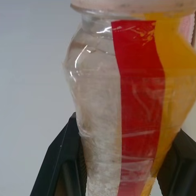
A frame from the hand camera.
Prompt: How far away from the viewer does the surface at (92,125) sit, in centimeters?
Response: 6.4

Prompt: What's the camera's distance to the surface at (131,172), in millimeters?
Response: 68

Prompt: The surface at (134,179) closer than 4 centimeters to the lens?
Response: No.

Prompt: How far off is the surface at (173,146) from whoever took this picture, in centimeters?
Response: 6.3

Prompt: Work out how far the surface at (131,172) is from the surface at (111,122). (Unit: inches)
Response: 1.0

